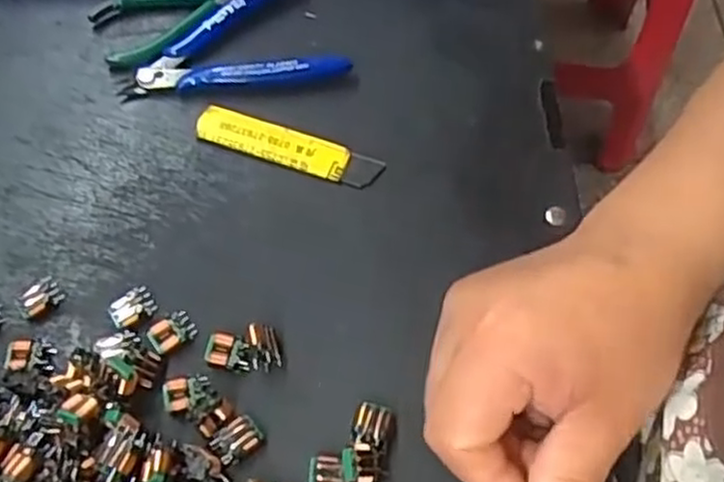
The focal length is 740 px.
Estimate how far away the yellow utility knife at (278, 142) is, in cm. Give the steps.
Edges: (197, 118), (378, 177)
Actual size parallel to the image plane: about 9.7 cm
Apparent size = sqrt((378 - 197)^2 + (177 - 118)^2) = 190 px
Depth = focal length * actual size / apparent size = 740 * 9.7 / 190 = 37.8 cm
